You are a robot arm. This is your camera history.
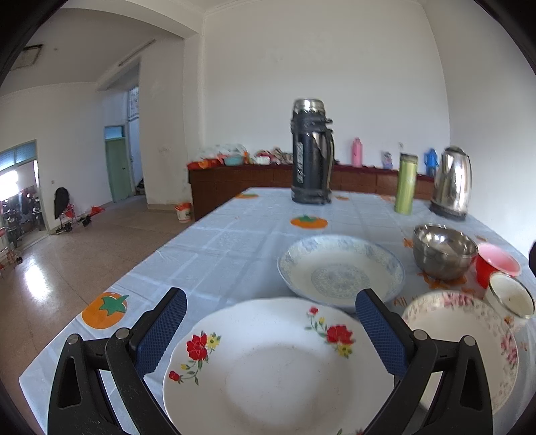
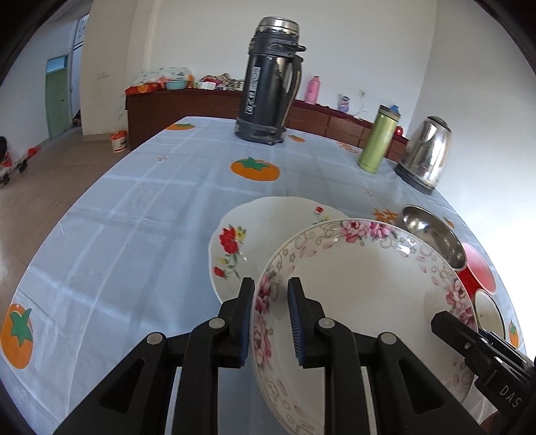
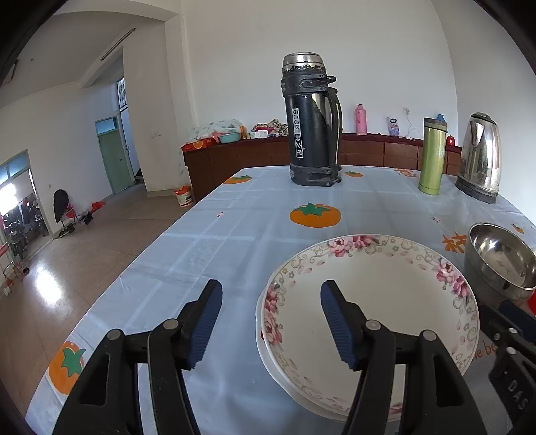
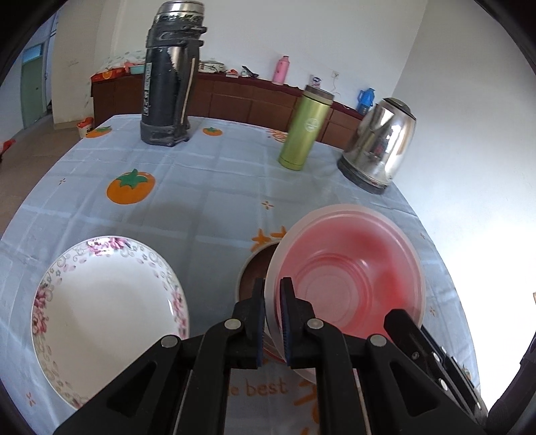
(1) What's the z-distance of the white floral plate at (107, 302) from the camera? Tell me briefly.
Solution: The depth is 156 mm.
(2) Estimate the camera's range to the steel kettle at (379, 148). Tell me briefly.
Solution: I'd say 425 mm.
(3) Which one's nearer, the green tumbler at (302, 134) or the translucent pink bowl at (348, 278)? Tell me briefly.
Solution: The translucent pink bowl is closest.
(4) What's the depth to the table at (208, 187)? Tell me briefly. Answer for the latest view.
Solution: It's 322 mm away.
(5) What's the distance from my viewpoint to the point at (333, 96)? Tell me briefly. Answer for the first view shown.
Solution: The depth is 2128 mm.
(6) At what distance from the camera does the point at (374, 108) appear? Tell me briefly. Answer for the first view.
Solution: I'd say 2026 mm.
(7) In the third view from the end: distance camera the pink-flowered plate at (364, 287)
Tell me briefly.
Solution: I'd estimate 141 mm.
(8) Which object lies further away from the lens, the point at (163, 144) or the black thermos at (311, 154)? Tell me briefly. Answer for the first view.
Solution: My answer is the point at (163, 144).
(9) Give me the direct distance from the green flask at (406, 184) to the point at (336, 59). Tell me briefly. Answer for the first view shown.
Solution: That's roughly 2549 mm.
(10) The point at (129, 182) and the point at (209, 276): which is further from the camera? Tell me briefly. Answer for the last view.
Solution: Probably the point at (129, 182).
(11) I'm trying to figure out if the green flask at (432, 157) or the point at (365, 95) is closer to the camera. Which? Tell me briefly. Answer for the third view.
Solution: That's the green flask at (432, 157).
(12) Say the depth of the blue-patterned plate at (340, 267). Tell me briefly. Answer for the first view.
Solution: Maybe 294 mm.
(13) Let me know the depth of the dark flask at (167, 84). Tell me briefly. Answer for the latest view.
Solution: I'd say 288 mm.
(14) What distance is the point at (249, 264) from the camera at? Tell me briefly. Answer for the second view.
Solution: I'd say 183 mm.
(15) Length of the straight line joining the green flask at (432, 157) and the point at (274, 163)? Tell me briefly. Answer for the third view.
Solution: 1981 mm
